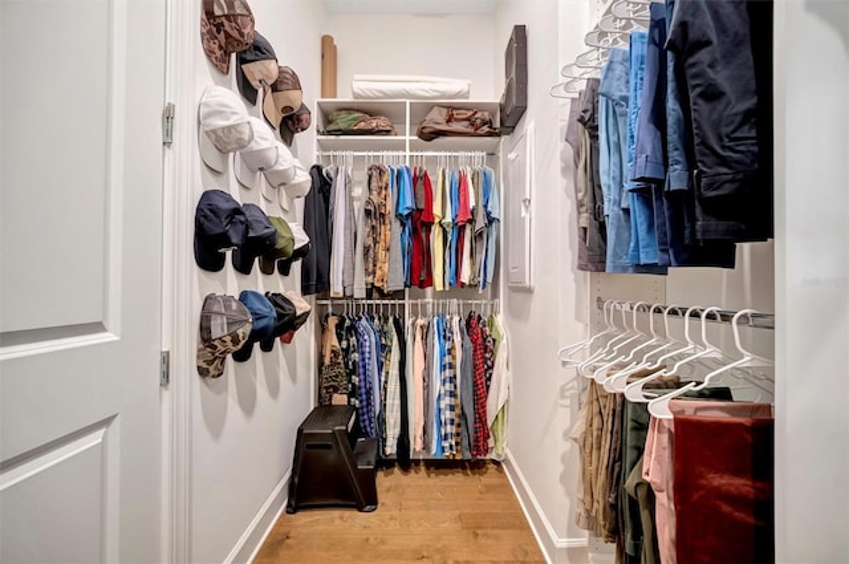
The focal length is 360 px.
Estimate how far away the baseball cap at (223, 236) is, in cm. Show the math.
Endpoints: (219, 189), (219, 271)
Real size ~ 26.1 cm
Apparent size = 271 - 189 = 82 px
Depth = focal length * real size / apparent size = 360 * 26.1 / 82 = 114.6 cm
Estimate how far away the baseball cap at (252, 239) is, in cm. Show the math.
Endpoints: (256, 204), (243, 274)
Real size ~ 25.2 cm
Apparent size = sqrt((256 - 243)**2 + (274 - 204)**2) = 71 px
Depth = focal length * real size / apparent size = 360 * 25.2 / 71 = 127.8 cm
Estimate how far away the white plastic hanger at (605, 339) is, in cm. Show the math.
Endpoints: (625, 302), (586, 377)
Real size ~ 28.0 cm
Apparent size = sqrt((625 - 586)**2 + (377 - 302)**2) = 85 px
Depth = focal length * real size / apparent size = 360 * 28.0 / 85 = 118.6 cm
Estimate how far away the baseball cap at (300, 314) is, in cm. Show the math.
Endpoints: (293, 291), (290, 343)
Real size ~ 24.0 cm
Apparent size = sqrt((293 - 290)**2 + (343 - 291)**2) = 52 px
Depth = focal length * real size / apparent size = 360 * 24.0 / 52 = 166.2 cm
